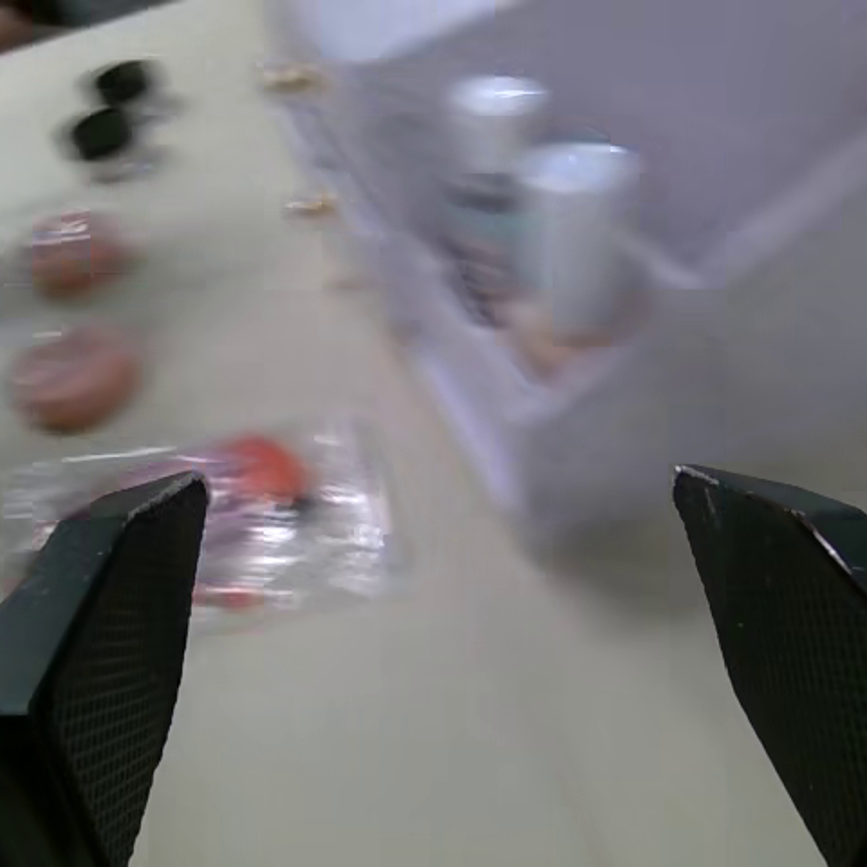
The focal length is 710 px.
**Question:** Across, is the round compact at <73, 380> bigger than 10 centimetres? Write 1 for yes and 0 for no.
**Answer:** 0

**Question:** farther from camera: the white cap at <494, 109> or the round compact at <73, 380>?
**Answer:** The round compact, I'd say.

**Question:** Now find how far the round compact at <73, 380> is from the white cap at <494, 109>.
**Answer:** 20.0 centimetres or so.

